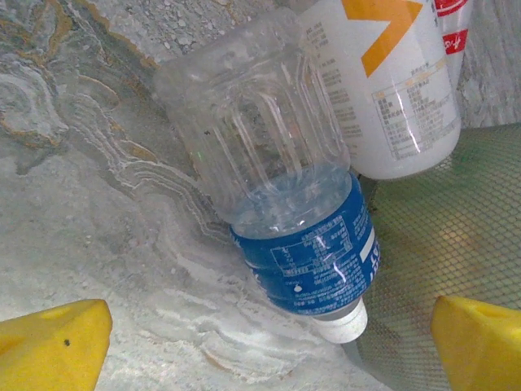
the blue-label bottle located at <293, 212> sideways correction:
Right: 0.9 cm.
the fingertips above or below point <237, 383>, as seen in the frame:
Above.
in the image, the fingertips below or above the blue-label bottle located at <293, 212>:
Below.
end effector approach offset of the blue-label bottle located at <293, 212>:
3.9 cm.
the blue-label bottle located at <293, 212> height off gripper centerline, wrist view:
Up: 1.3 cm.
